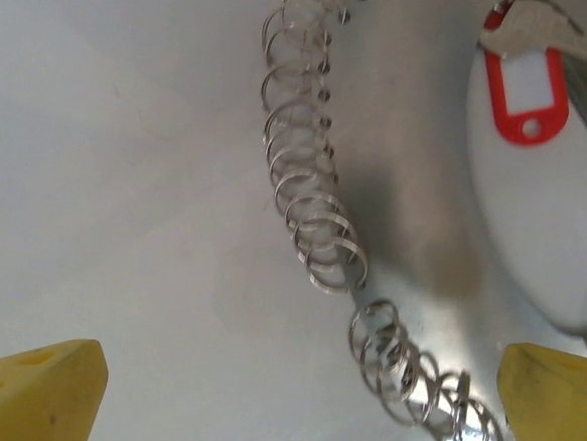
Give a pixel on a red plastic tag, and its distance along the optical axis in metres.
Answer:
[525, 78], 0.131 metres

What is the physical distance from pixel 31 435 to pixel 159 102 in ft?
0.381

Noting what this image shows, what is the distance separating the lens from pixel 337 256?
14.4 cm

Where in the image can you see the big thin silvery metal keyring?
[313, 219]

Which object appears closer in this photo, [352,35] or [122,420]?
[352,35]

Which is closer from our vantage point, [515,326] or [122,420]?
[515,326]

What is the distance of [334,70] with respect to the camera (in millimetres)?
141

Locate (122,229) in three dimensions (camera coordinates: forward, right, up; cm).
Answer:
(15.6, -6.7, -0.3)

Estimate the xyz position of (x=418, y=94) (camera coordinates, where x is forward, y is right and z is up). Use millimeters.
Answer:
(137, 44, 44)

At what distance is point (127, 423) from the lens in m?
0.159

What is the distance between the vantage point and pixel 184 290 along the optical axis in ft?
0.503

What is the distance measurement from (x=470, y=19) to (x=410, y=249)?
0.267ft

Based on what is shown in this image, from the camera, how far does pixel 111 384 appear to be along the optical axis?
16.0 centimetres

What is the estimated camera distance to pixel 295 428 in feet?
0.489

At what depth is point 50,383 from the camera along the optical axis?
2.99 inches

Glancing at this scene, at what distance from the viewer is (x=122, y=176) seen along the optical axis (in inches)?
6.10

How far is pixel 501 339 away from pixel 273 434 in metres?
0.091

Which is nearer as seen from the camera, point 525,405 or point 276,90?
point 525,405

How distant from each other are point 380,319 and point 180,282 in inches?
3.01
